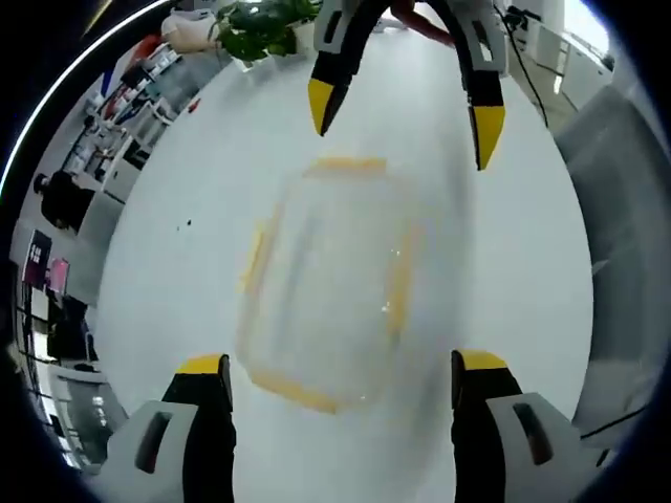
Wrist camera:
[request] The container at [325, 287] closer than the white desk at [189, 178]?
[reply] yes
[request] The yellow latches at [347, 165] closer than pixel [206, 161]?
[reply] yes
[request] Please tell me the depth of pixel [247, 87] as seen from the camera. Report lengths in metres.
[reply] It's roughly 0.469 m from the lens.
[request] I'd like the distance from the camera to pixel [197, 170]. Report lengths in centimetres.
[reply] Approximately 36.7 cm.
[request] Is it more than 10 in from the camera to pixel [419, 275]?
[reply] no
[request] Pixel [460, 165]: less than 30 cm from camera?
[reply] yes
